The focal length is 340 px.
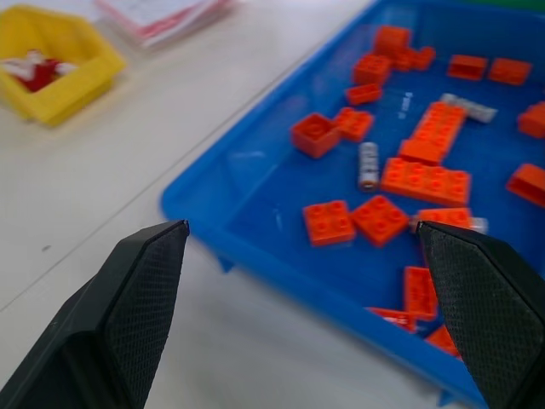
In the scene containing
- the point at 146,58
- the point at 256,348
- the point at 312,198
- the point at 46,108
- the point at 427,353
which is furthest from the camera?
the point at 146,58

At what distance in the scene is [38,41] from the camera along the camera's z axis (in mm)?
435

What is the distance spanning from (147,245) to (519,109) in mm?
358

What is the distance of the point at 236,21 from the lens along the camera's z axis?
49.4 centimetres

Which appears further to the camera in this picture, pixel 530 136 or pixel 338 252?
pixel 530 136

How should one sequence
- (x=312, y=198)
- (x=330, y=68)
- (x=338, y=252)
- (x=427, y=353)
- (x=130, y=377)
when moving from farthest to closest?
(x=330, y=68) → (x=312, y=198) → (x=338, y=252) → (x=427, y=353) → (x=130, y=377)

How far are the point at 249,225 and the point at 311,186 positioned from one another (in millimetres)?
61

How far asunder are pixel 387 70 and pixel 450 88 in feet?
0.212

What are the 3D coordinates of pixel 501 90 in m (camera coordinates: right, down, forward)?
(0.227, -0.115, 0.323)

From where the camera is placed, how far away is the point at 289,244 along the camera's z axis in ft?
0.789

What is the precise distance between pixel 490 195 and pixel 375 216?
93 mm

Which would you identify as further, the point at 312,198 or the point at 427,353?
the point at 312,198

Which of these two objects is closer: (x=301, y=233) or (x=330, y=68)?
(x=301, y=233)

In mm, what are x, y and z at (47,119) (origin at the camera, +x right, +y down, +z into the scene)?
(-239, -94, 353)

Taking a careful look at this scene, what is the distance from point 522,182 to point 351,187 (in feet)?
0.402

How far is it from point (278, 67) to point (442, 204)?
9.91 inches

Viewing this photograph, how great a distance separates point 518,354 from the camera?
0.061 m

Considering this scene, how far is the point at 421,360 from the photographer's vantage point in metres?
0.136

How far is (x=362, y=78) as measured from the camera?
346mm

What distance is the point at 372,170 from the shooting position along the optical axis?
260 mm

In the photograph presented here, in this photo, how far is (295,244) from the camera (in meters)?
0.239

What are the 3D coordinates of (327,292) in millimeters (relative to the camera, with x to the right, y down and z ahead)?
(27, 40, 157)

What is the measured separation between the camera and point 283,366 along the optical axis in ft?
0.625
